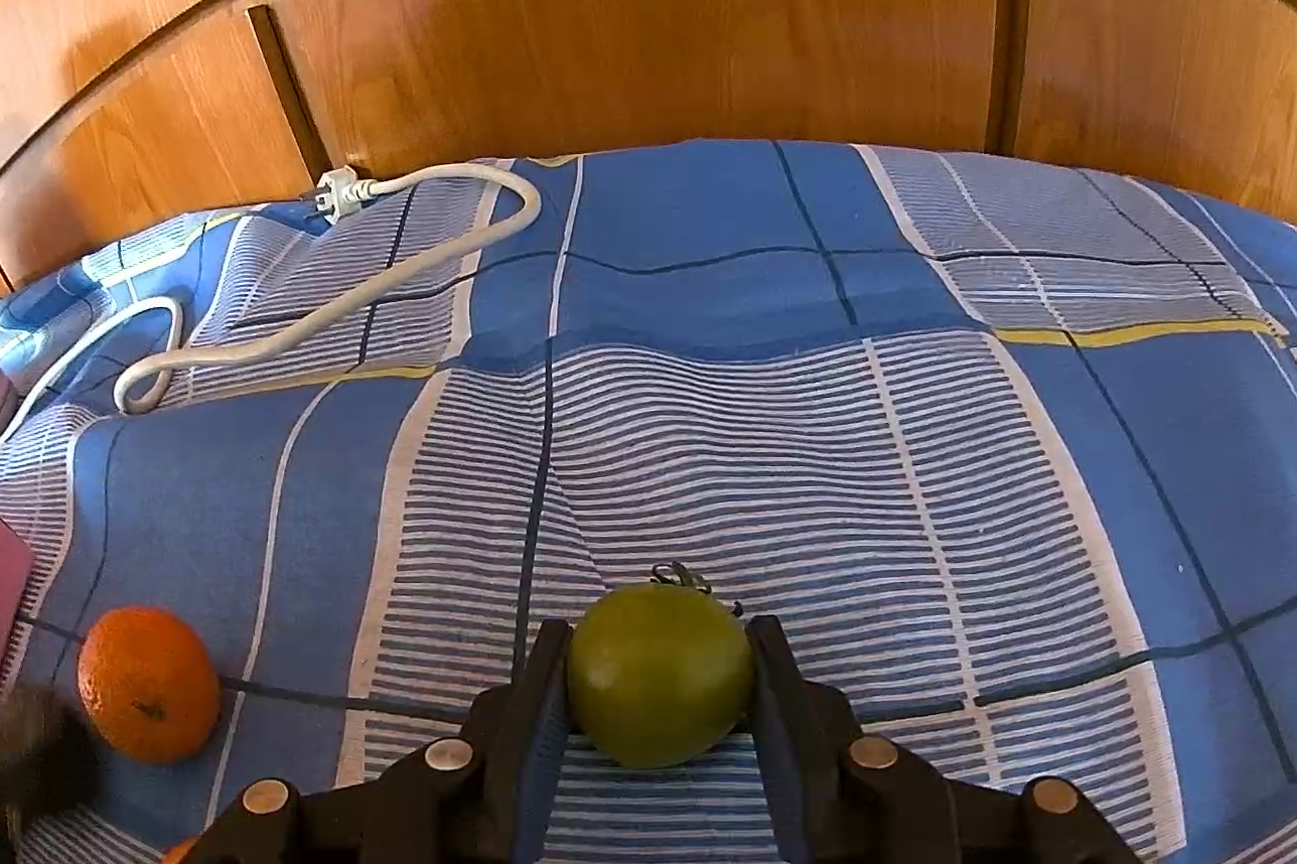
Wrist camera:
Leave the leftmost of the two items and take the other. Which one gets taken, the orange @ [147, 680] or the green fruit @ [662, 671]? Answer in JSON. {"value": "the green fruit"}
If the arm adds an item to the left end of the row formed by the green fruit @ [662, 671] and the orange @ [147, 680], which one does it go next to, the orange @ [147, 680] or the green fruit @ [662, 671]? Answer in JSON. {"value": "the orange"}
